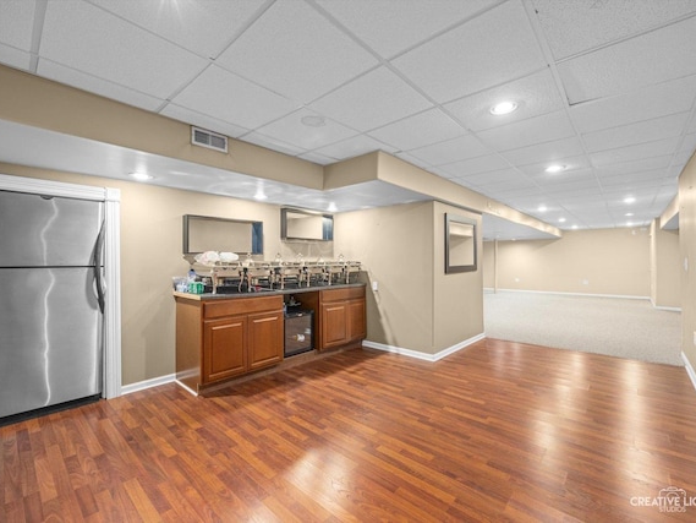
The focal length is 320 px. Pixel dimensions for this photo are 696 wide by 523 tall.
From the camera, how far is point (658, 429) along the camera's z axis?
104 inches

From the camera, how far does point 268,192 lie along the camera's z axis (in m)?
3.91

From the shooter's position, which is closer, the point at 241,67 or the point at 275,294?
the point at 241,67

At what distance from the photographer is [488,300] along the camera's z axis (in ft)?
35.0

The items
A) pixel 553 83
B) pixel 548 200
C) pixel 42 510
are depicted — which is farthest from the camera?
pixel 548 200

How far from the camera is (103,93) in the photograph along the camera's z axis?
2.10 meters

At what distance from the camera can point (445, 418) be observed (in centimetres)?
277

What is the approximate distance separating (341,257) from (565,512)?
13.3 feet

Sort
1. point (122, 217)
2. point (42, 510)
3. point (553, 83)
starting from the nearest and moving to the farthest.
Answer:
1. point (42, 510)
2. point (553, 83)
3. point (122, 217)

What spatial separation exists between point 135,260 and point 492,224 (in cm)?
717

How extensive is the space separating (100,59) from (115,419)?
106 inches

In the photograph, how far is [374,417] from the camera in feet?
9.10

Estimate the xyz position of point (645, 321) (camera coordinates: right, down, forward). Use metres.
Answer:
(6.30, 1.28, 7.13)

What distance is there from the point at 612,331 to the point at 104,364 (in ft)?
26.3

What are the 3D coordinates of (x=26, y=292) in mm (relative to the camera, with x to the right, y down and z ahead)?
(-2747, 263, 2616)

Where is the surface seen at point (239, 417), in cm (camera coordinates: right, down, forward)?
(-95, 134, 274)

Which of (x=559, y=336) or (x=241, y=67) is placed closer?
(x=241, y=67)

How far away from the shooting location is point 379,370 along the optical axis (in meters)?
3.99

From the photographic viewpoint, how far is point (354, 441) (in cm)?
238

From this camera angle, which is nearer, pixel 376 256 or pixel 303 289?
pixel 303 289

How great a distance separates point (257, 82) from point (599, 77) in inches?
84.3

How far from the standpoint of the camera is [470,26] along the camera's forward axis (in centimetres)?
159

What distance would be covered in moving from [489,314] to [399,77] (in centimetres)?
741
